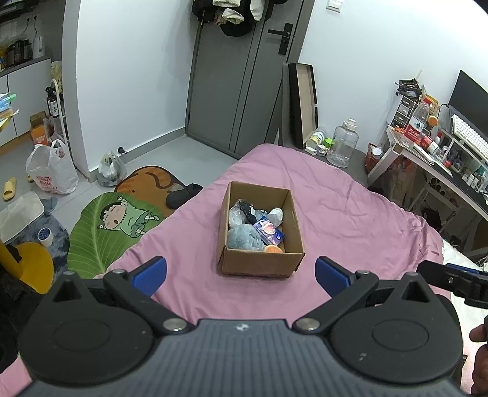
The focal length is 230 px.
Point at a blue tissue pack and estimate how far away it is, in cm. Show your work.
Position in the image: (270, 234)
Edges: (257, 221), (278, 243)
Span in pixels = sqrt((278 - 257)^2 + (243 - 221)^2) = 30 px
True span: about 7.2 cm
Depth = focal length * true span / span in pixels = 230 * 7.2 / 30 = 55.2 cm
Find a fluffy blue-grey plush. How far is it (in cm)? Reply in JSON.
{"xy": [243, 236], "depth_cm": 43.4}
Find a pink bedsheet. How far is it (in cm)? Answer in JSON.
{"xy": [348, 223], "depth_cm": 64.4}
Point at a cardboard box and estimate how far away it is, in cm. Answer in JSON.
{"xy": [238, 262], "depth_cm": 42.5}
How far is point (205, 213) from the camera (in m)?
0.570
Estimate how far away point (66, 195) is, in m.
1.076
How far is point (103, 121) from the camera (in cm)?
110.1
